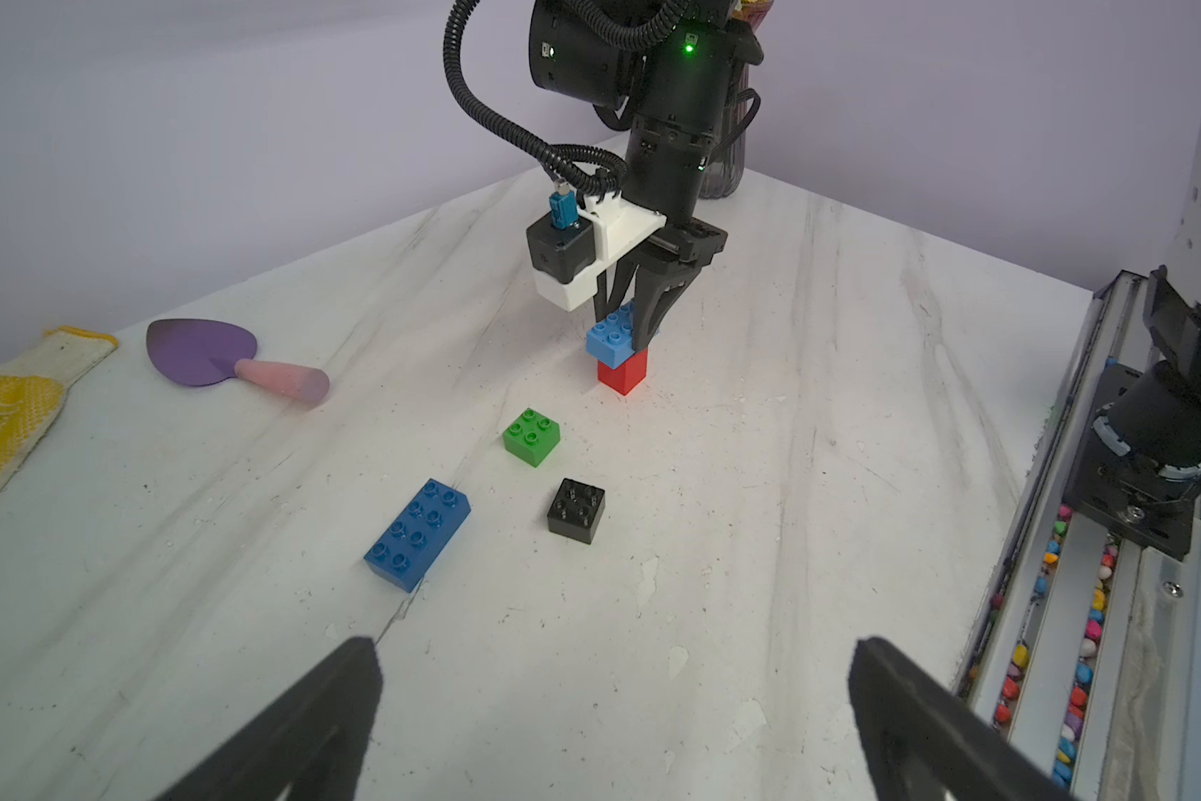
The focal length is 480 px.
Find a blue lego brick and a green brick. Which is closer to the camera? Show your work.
Blue lego brick: at (407, 548), depth: about 31.2 cm
Green brick: at (530, 439), depth: about 37.4 cm
Compare the depths: 31.2 < 37.4
Closer: blue lego brick
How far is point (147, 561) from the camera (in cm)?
31.9
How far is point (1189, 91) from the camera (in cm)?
50.3
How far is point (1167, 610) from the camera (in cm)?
31.6
